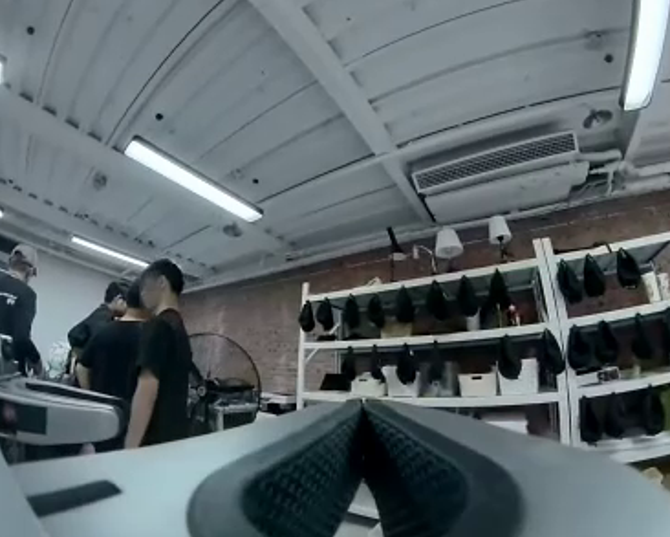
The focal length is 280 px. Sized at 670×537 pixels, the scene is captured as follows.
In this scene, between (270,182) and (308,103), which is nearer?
(308,103)

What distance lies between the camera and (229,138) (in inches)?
87.51

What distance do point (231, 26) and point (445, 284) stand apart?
227.0 cm

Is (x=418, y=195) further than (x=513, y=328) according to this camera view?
Yes

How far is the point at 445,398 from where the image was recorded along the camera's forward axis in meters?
1.710

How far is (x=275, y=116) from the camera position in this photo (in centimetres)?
199.6

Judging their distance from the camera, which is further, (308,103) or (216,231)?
(216,231)

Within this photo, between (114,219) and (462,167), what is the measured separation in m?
4.534

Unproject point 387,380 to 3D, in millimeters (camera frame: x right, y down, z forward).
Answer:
(395, 871, 2034)

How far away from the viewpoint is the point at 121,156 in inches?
91.77

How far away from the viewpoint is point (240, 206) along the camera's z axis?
96.97 inches

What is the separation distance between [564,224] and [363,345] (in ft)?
7.304

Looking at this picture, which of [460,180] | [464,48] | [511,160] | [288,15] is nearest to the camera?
[288,15]

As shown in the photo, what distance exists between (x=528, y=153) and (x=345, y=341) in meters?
2.133

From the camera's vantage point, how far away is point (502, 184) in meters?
2.023

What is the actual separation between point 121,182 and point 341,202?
2583mm

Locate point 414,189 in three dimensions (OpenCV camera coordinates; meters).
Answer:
(0.739, -0.743, 2.469)

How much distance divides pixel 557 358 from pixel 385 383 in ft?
4.064

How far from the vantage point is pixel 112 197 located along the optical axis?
3.022 metres

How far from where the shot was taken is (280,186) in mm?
2870

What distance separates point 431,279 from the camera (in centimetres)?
201.9

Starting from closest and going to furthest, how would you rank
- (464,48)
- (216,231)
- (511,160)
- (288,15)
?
1. (288,15)
2. (464,48)
3. (511,160)
4. (216,231)

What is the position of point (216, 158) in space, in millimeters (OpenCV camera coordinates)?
(-1138, -1040, 2470)
